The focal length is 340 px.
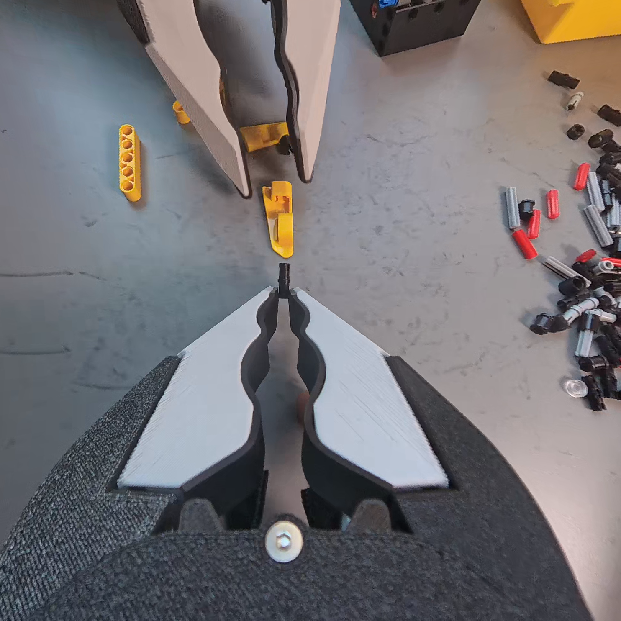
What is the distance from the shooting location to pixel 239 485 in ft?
0.226

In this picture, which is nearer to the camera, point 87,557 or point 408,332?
point 87,557

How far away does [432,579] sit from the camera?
0.155 ft

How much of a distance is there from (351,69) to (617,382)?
21.7cm

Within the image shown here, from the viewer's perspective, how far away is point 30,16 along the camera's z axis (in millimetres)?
191

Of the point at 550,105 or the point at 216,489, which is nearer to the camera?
the point at 216,489

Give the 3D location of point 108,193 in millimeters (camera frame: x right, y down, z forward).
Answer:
(-103, -59, 167)

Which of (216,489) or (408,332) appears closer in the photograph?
(216,489)

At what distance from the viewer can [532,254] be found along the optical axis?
0.592ft

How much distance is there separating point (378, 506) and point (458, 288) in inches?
5.45

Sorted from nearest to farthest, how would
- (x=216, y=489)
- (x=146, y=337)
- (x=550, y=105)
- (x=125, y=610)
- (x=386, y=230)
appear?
(x=125, y=610) → (x=216, y=489) → (x=146, y=337) → (x=386, y=230) → (x=550, y=105)

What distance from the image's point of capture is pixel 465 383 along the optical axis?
0.530 feet

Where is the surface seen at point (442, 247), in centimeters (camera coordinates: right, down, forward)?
(6.7, -3.1, 18.0)

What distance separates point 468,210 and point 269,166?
0.109m

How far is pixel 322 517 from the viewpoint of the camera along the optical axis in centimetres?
13.7

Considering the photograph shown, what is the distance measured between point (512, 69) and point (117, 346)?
273 mm

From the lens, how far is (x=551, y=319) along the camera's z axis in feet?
0.555

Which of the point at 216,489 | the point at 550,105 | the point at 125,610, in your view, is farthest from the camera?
the point at 550,105

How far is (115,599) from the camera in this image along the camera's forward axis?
0.138 ft

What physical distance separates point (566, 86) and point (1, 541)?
365 millimetres

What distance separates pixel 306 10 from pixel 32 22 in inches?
7.01

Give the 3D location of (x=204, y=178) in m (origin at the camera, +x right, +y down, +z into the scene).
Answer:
(-0.056, -0.068, 0.176)

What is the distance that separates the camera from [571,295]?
177mm
